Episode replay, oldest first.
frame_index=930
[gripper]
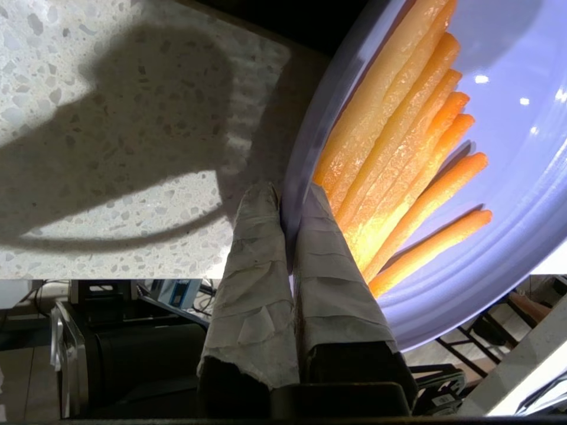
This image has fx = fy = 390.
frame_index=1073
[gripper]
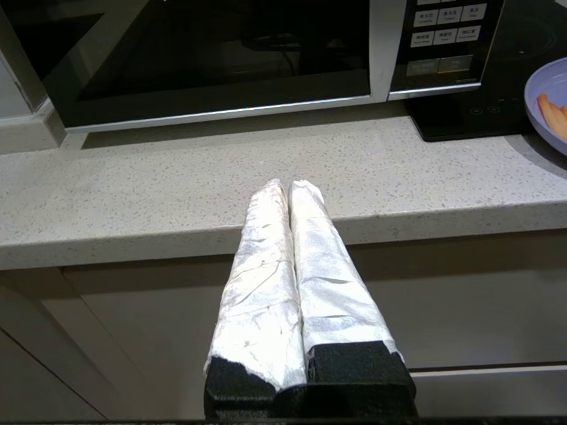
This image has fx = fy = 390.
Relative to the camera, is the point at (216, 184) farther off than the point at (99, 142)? no
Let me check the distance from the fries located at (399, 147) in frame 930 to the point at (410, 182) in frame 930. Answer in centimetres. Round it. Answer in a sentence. Measured point to point, the fries located at (399, 147) in frame 930 and the point at (410, 182) in frame 930 are 2 centimeters apart.
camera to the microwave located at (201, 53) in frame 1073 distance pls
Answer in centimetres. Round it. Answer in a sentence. By my estimate, the microwave located at (201, 53) in frame 1073 is 40 centimeters from the camera.
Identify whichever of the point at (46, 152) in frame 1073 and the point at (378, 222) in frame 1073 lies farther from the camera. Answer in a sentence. Of the two, the point at (46, 152) in frame 1073 and the point at (378, 222) in frame 1073, the farther is the point at (46, 152) in frame 1073.
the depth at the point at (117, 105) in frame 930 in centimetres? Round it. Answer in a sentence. The depth at the point at (117, 105) in frame 930 is 11 centimeters.
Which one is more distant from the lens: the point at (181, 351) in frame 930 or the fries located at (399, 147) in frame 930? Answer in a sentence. Of the point at (181, 351) in frame 930 and the fries located at (399, 147) in frame 930, the one farther from the camera is the point at (181, 351) in frame 930.
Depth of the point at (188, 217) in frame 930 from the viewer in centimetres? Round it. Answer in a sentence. From the lens, the point at (188, 217) in frame 930 is about 15 centimeters away.
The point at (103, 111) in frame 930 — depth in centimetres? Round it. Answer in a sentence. The point at (103, 111) in frame 930 appears at a camera distance of 11 centimeters.
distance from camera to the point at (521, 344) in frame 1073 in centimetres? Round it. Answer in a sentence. Looking through the camera, the point at (521, 344) in frame 1073 is about 55 centimeters away.
